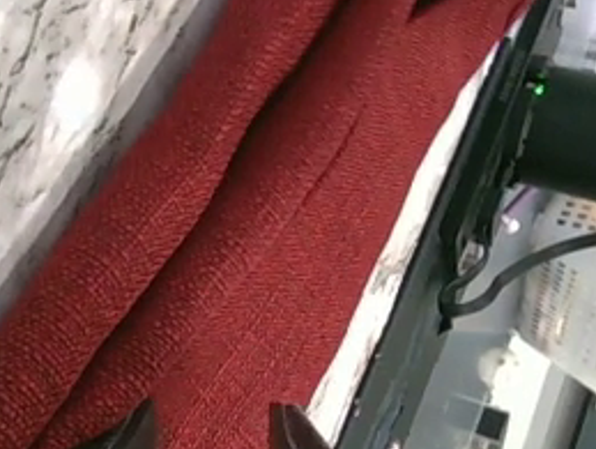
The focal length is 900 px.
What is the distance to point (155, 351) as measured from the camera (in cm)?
13.1

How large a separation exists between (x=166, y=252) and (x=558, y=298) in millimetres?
765

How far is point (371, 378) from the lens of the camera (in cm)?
37.3

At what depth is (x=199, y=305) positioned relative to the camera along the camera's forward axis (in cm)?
13.6

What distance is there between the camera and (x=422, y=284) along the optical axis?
40.9 cm

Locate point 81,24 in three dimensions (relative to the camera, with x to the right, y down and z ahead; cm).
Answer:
(-2.8, -2.6, 11.7)

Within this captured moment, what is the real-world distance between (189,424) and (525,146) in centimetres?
34.2

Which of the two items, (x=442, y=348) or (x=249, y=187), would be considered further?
(x=442, y=348)

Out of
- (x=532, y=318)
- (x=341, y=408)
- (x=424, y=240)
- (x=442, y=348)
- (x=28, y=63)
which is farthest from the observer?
(x=532, y=318)

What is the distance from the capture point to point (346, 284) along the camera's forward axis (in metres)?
0.197

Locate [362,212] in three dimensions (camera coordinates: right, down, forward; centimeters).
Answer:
(1.3, -0.2, 19.3)

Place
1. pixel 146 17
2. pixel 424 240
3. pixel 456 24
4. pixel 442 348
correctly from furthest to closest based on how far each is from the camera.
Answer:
pixel 442 348 → pixel 424 240 → pixel 456 24 → pixel 146 17

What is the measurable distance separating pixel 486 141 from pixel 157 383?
32.5 cm

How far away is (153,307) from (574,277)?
725mm

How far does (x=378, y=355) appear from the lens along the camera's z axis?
0.372 meters

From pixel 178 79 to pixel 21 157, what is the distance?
0.131ft

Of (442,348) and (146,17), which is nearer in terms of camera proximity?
(146,17)

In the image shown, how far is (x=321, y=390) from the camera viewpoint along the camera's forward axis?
0.290m

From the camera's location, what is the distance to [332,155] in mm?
160

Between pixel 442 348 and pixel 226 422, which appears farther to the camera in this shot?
pixel 442 348

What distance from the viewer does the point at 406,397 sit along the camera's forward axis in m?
0.439

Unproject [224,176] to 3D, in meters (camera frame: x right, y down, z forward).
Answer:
(-0.012, -0.008, 0.145)

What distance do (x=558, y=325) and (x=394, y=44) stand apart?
2.454 ft
